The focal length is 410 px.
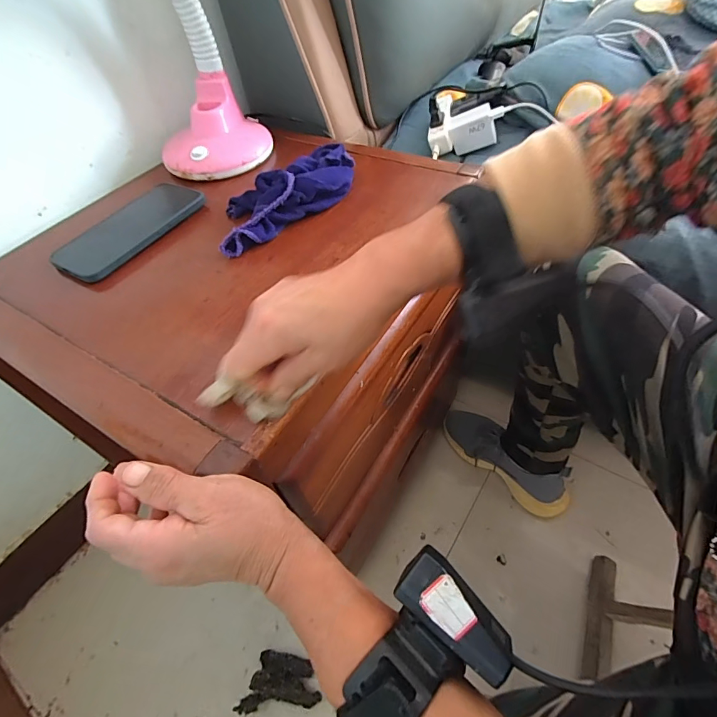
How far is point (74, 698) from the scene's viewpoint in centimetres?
61.1

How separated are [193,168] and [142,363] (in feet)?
0.998

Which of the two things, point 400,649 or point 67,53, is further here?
point 67,53

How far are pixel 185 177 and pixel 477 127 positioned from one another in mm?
402

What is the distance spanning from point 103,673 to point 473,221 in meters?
0.822

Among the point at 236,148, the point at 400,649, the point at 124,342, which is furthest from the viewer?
the point at 236,148

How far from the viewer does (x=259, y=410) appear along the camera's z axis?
284mm

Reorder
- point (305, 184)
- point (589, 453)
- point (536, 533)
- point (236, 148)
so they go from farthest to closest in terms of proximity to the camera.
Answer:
point (589, 453) > point (536, 533) > point (236, 148) > point (305, 184)

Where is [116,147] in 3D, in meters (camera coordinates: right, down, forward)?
(-0.324, -0.283, 0.546)

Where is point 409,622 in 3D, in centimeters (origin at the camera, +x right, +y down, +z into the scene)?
(2.9, 15.1, 23.2)

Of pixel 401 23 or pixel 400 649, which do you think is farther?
pixel 401 23

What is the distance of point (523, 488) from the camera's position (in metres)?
0.694

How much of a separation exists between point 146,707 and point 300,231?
703 mm

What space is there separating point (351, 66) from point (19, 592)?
46.79 inches

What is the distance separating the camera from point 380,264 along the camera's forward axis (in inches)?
9.98

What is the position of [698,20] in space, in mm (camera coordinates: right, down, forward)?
(548, -544, 656)

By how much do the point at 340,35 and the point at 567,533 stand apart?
32.69 inches

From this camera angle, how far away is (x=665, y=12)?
67.0cm

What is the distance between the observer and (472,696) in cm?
21.7

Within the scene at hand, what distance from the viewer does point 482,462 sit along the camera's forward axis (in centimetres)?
75.8

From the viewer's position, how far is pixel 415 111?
2.196 feet

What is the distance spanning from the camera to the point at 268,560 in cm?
24.1

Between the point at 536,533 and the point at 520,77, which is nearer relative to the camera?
the point at 520,77
